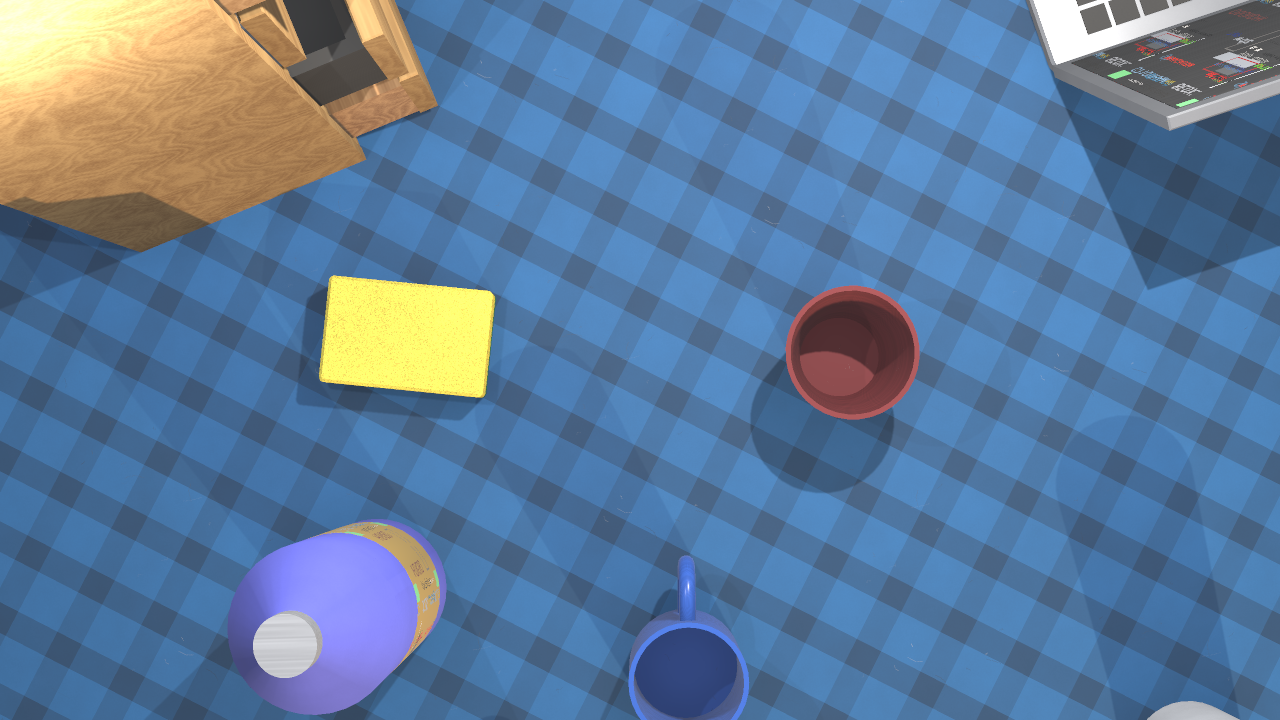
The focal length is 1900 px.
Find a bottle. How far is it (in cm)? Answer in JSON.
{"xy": [335, 614], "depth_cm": 92.5}
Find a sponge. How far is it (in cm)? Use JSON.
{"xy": [407, 336], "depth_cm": 117.5}
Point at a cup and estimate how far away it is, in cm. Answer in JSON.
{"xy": [852, 352], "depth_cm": 120.1}
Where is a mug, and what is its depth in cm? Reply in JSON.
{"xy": [687, 663], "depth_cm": 119.4}
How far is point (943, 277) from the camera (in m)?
1.21
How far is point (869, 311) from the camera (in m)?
1.17
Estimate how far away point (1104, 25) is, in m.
1.20
